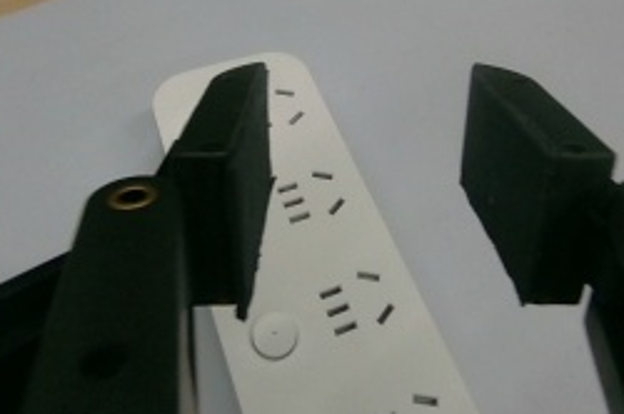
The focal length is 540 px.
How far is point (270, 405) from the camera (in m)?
0.161
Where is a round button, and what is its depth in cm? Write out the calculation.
Pixel: (275, 330)
Edge pixels: (253, 336), (295, 336)
Size in pixels = 295 − 253 = 42 px
Actual size ≈ 1.3 cm
Depth = focal length × actual size ÷ size in pixels = 540 × 1.3 ÷ 42 = 16.7 cm
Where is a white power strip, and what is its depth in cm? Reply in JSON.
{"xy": [340, 362], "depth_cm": 16.9}
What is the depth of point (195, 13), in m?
0.289
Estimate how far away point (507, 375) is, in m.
0.204
